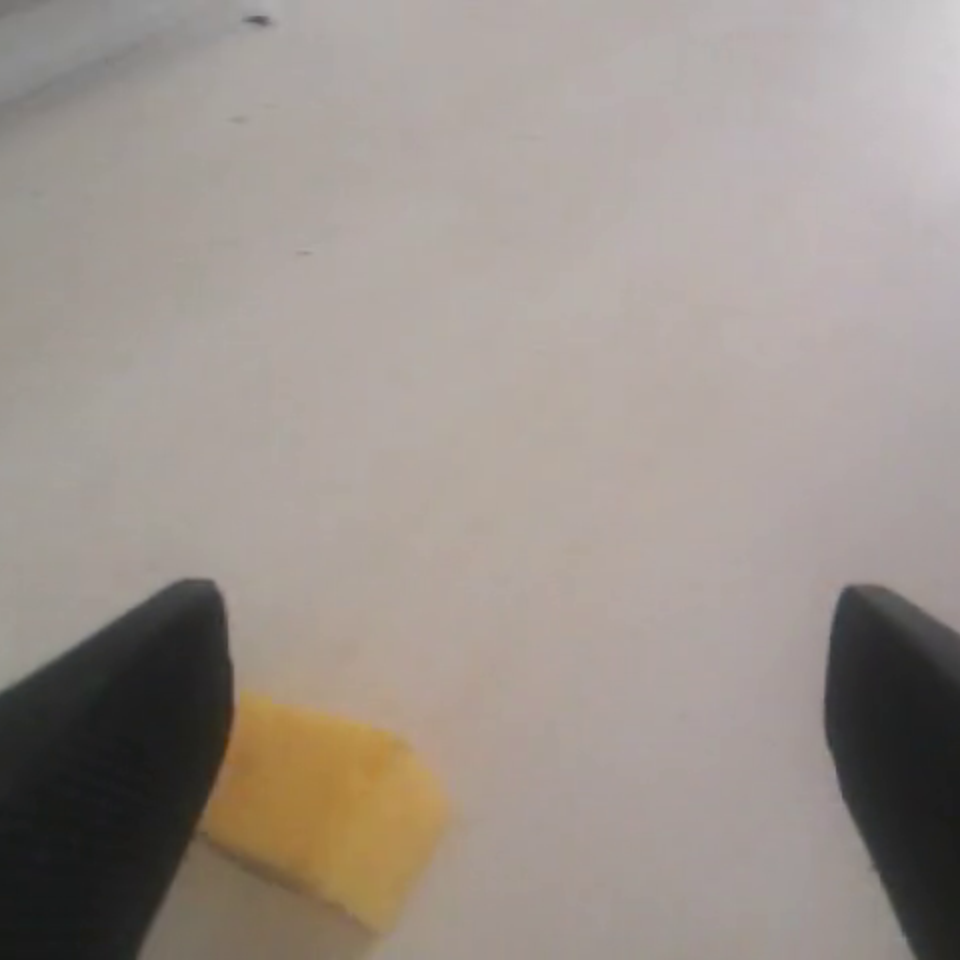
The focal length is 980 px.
[request] In image space from the wrist cam, does the gripper go up or down toward the yellow sponge located at 327,801?
[reply] Down in the wrist-cam view.
[request] Which way is the yellow sponge located at 327,801 from the gripper, left or right?
[reply] Looks like left.
[request] What forward advance puts the fingertips level with the yellow sponge located at 327,801?
[reply] The yellow sponge located at 327,801 is 3.2 inches ahead.
